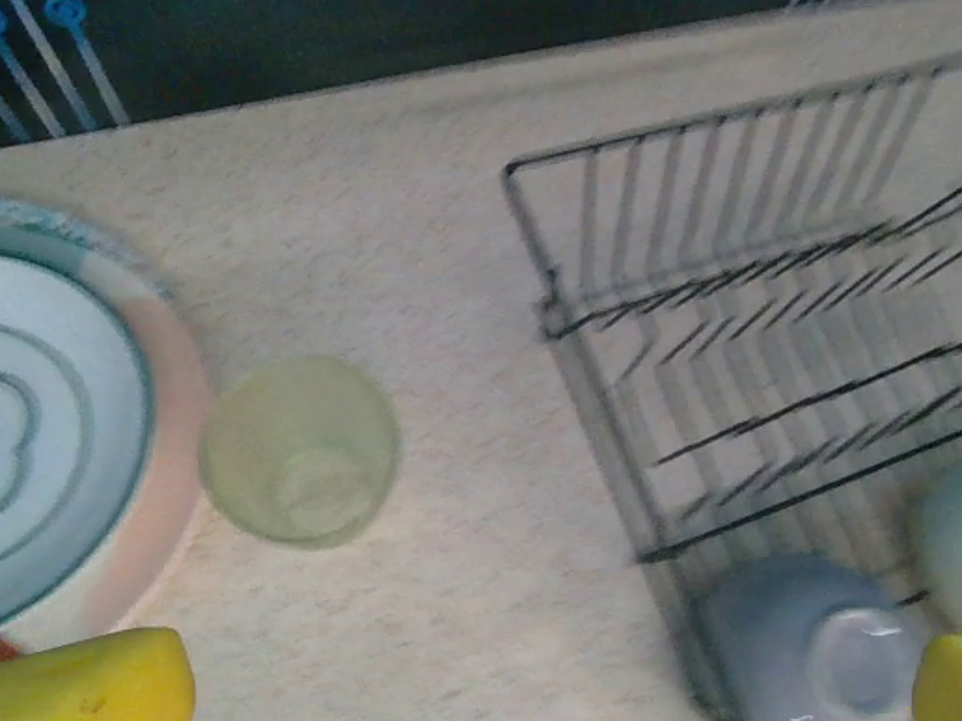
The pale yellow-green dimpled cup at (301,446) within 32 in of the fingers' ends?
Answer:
yes
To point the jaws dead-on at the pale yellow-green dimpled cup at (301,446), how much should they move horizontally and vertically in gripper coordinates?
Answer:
left: 5.4 in; down: 5.1 in
